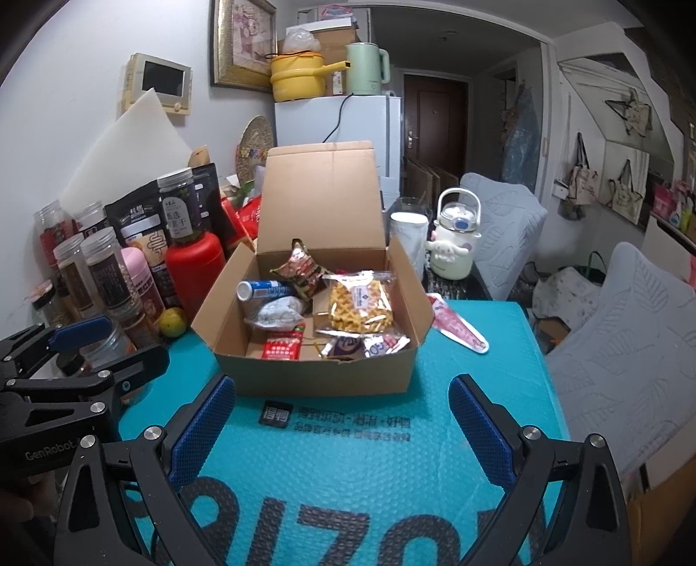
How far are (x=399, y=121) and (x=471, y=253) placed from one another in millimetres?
691

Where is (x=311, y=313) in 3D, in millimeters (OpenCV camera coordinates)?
(-53, 28, 454)

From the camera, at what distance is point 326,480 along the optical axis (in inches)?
9.28

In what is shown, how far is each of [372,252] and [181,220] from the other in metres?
0.32

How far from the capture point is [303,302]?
0.45 m

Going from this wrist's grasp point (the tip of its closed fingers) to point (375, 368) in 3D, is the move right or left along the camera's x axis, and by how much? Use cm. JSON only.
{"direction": "right", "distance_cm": 3.5}

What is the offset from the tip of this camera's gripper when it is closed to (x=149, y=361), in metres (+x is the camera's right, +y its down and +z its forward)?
(-0.106, -0.001, -0.014)

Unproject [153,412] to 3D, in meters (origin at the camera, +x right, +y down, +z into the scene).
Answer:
(-0.272, 0.165, 0.288)

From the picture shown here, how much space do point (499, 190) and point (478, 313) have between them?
495 mm

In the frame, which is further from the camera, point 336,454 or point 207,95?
point 207,95

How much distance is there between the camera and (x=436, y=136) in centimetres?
313.6

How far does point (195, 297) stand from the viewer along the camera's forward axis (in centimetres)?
39.0

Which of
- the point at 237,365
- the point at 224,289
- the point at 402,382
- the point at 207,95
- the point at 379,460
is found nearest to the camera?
the point at 379,460

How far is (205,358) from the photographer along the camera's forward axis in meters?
0.38

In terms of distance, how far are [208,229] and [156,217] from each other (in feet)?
0.35

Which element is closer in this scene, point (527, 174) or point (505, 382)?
point (505, 382)

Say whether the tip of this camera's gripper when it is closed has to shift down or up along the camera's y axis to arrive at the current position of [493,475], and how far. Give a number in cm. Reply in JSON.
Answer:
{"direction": "down", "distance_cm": 2.2}

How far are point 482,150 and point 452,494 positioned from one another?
12.006 feet

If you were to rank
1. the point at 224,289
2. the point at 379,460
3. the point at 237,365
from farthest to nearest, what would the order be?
the point at 224,289 > the point at 237,365 > the point at 379,460

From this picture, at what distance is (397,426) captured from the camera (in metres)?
0.29

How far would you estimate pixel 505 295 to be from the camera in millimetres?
586

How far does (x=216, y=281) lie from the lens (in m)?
0.34

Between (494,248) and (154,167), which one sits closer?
(154,167)

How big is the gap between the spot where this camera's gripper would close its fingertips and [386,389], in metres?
0.21

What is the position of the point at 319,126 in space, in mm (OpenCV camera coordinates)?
(-91, -677, 904)

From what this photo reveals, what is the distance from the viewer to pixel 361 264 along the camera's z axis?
0.47 metres

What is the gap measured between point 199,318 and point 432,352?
12.76 inches
